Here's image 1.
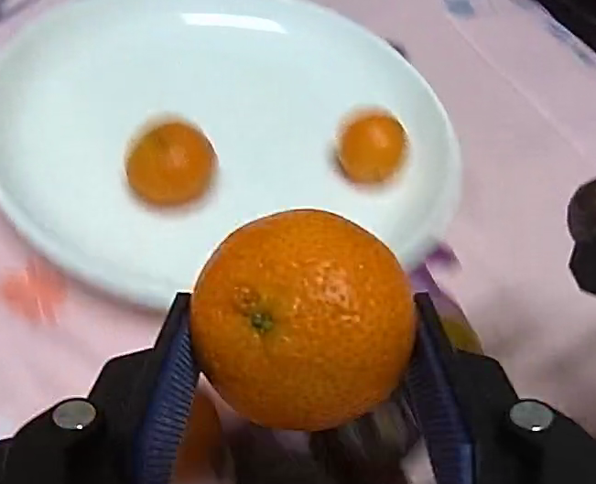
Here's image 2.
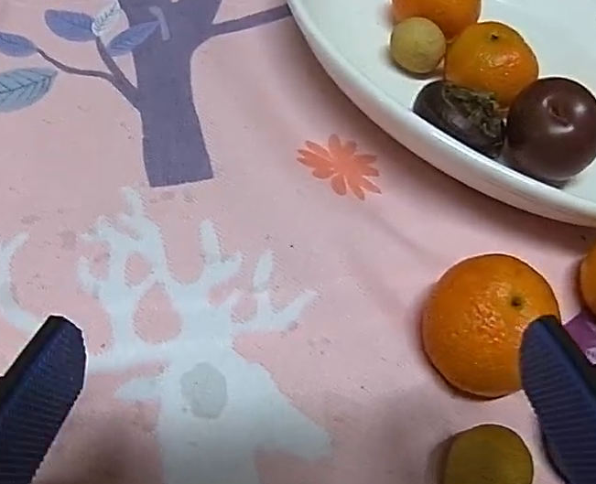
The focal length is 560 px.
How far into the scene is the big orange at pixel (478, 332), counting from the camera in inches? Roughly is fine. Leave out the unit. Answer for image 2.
6
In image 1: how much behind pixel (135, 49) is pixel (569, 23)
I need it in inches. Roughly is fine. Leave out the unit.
25
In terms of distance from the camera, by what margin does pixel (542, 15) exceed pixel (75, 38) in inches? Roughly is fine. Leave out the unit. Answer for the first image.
7
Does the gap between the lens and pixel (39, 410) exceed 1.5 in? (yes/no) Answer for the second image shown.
yes
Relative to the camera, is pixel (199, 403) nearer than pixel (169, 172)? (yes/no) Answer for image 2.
yes
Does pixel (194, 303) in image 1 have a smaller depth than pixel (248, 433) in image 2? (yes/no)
yes
